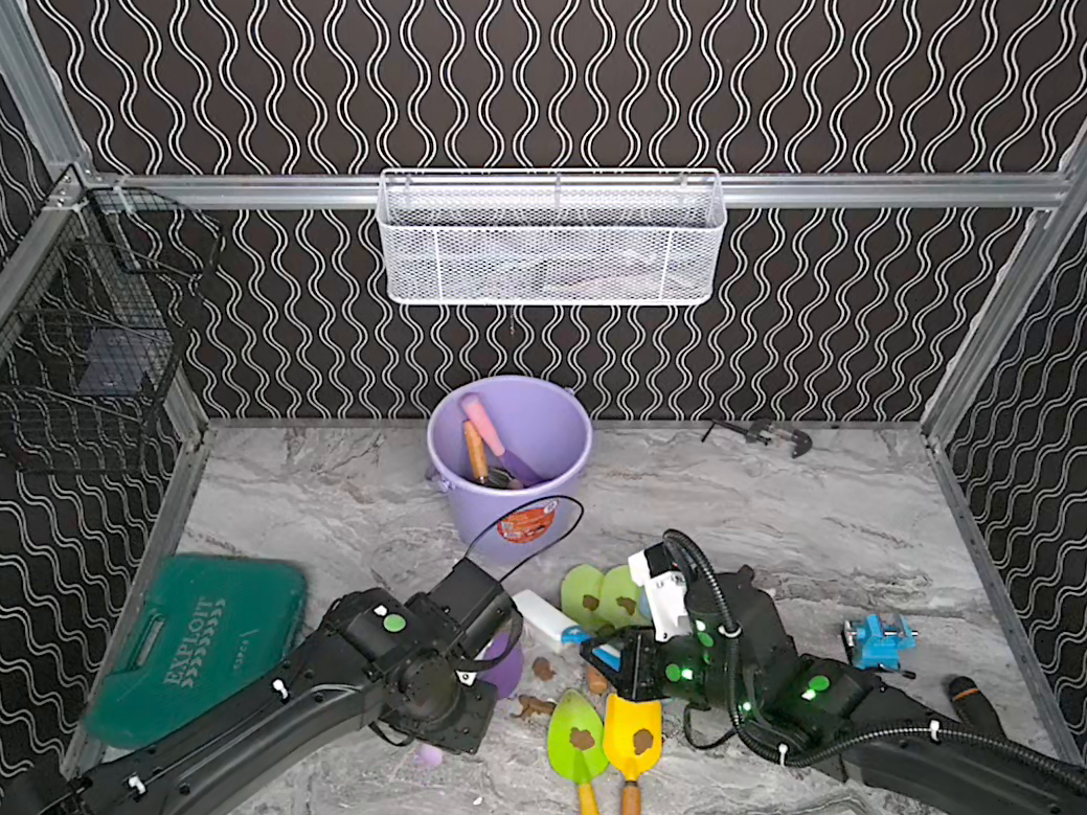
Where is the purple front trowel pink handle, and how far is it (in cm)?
(520, 470), 112.8 cm
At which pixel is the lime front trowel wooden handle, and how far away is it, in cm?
(477, 450), 104.1 cm
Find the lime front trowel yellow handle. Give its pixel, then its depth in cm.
(575, 740), 90.9 cm
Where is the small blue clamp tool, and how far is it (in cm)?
(882, 646), 94.4 cm
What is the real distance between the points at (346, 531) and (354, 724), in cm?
59.7
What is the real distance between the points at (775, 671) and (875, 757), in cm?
10.2
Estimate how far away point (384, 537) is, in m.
1.098
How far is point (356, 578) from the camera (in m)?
1.056
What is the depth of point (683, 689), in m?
0.687
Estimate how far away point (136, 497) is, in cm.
111.7
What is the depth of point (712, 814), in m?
0.862
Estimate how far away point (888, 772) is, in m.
0.543
